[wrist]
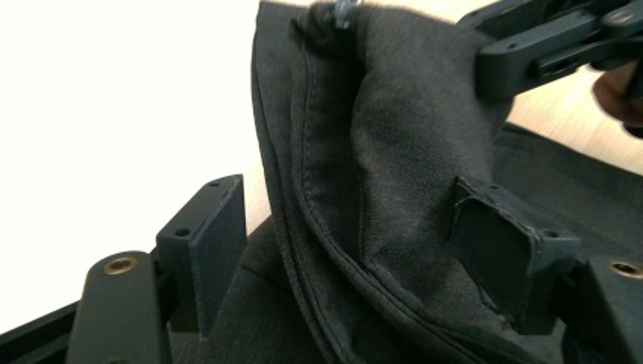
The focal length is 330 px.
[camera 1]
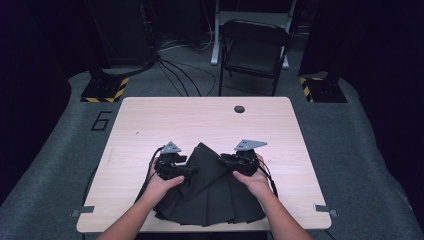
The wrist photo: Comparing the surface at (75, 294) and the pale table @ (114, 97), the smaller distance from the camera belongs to the surface at (75, 294).
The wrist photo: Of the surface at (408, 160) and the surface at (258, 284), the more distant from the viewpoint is the surface at (258, 284).
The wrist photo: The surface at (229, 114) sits 21 cm from the camera.
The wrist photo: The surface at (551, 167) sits 22 cm from the camera.
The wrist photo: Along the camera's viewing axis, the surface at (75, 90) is 19 cm out.
